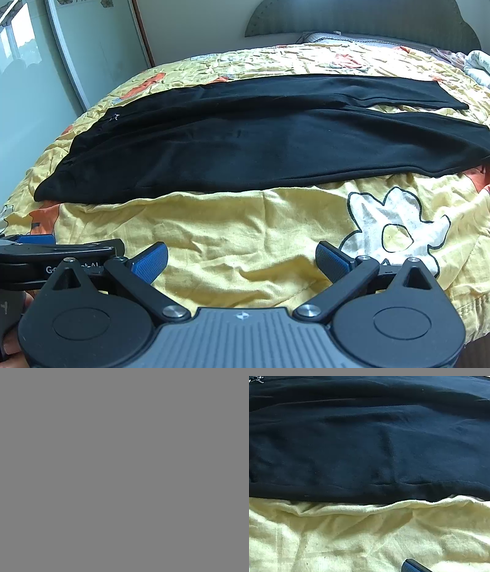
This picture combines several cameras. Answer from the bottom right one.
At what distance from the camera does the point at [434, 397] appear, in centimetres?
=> The point at [434, 397] appears at a camera distance of 31.9 centimetres.
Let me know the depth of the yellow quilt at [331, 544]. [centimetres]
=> Looking through the camera, the yellow quilt at [331, 544] is about 16.3 centimetres away.
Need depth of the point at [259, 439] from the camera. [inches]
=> The camera sees the point at [259, 439] at a depth of 9.3 inches.
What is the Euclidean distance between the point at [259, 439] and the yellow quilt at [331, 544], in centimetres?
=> The yellow quilt at [331, 544] lies at a distance from the point at [259, 439] of about 14.1 centimetres.
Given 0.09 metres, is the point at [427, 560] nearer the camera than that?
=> No
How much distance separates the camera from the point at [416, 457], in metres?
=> The z-distance from the camera to the point at [416, 457] is 0.239 metres.
